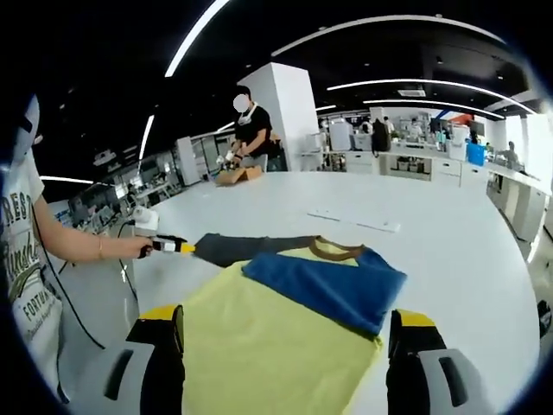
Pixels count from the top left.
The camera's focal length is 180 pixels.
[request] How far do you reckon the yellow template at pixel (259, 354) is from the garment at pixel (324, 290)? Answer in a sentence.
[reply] The distance separating the yellow template at pixel (259, 354) and the garment at pixel (324, 290) is roughly 15.3 cm.
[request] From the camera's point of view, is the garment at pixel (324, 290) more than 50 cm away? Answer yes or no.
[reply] no
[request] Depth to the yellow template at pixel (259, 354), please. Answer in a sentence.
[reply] From where the picture was taken, the yellow template at pixel (259, 354) is about 20.9 cm away.
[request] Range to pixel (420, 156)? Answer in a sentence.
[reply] Along the camera's viewing axis, pixel (420, 156) is 160.5 cm out.
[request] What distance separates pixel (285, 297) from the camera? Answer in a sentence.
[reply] The camera's distance to pixel (285, 297) comes out to 30.5 cm.
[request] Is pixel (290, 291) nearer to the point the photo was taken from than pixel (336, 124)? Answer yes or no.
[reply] yes
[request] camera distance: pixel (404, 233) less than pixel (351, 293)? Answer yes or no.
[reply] no
